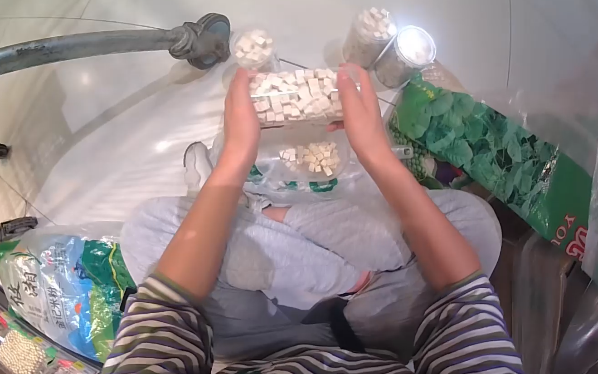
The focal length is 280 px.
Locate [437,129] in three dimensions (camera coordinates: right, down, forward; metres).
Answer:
(0.232, -0.093, 0.416)

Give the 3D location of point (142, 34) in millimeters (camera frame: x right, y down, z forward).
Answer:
(-224, -226, 318)

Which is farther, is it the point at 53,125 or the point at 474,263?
the point at 53,125

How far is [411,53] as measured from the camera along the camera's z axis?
415 mm

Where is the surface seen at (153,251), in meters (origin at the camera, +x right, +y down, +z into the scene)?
(-0.204, 0.094, 0.349)

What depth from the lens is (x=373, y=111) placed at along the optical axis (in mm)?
328

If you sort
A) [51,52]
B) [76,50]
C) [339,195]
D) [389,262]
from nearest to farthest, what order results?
[51,52], [76,50], [389,262], [339,195]

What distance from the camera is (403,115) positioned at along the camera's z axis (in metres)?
0.478

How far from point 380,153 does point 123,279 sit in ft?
1.899

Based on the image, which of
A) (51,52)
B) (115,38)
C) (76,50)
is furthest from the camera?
(115,38)

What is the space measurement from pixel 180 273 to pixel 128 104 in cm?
45.7

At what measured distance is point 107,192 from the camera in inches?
22.05

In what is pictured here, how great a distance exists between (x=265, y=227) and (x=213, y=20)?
387 mm

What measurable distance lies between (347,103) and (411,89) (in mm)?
230

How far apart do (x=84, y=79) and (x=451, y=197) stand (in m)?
0.874

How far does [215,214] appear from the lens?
1.111 feet

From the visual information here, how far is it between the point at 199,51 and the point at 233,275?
15.46 inches

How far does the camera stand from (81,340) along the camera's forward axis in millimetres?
454

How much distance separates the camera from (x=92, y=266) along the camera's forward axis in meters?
0.485

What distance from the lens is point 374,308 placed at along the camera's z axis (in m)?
0.425

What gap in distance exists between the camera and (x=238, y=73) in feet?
1.051

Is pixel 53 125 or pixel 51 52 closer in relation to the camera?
pixel 51 52

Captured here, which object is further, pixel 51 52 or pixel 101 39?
pixel 101 39
